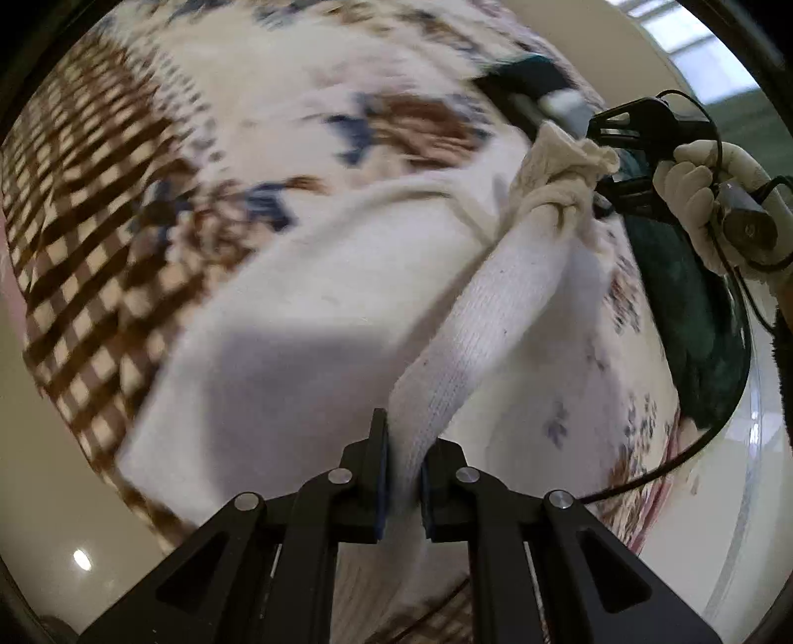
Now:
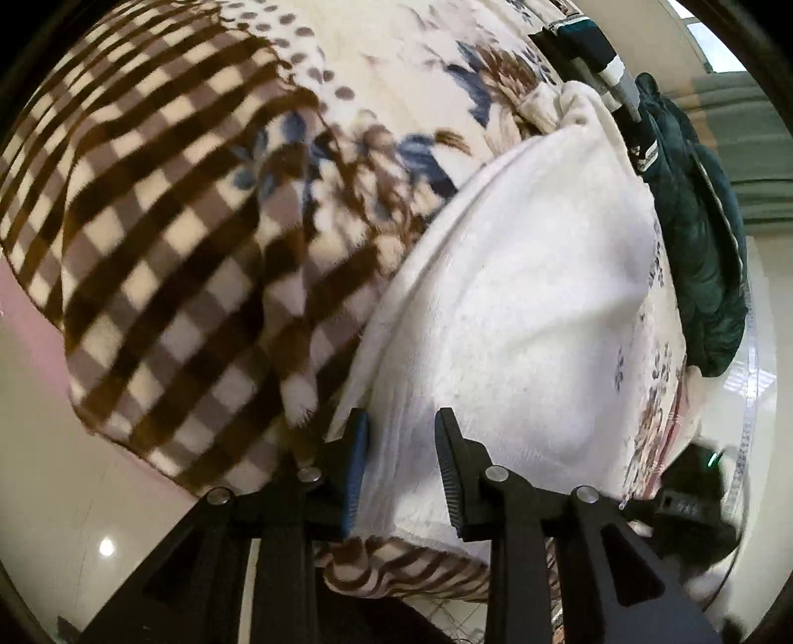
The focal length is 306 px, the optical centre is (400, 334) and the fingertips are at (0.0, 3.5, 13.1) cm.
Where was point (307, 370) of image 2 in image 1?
[139, 358]
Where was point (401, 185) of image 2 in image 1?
[237, 225]
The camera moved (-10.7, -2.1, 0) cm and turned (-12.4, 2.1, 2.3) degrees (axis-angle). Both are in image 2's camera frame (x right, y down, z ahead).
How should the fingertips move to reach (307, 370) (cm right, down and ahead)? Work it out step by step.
Same point in image 1: (139, 358)
Lens distortion: too large to triangulate
Depth by eye ≈ 11.1 cm
Right of the camera = (x - centre x) * depth / focal length = (307 - 400) * 11.1 / 306 = -3.4 cm
Down from the camera = (y - centre y) * depth / focal length = (370 - 334) * 11.1 / 306 = 1.3 cm
From the fingertips = (right, down, depth) - fingertips = (-3.4, 1.3, 11.1) - (0.0, 3.5, 13.1) = (-3.4, -2.2, -2.0) cm
If I closed now, would that point be between the fingertips? no
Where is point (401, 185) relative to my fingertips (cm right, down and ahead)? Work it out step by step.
Same point in image 1: (237, 225)
Lens distortion: too large to triangulate
Depth by eye ≈ 13.8 cm
Right of the camera ≈ 0.0 cm
Down from the camera ≈ -7.4 cm
From the fingertips = (right, down, depth) - fingertips = (0.0, -7.4, 13.8) - (0.0, 3.5, 13.1) = (0.0, -10.9, 0.7) cm
If I closed now, would that point be between the fingertips? no
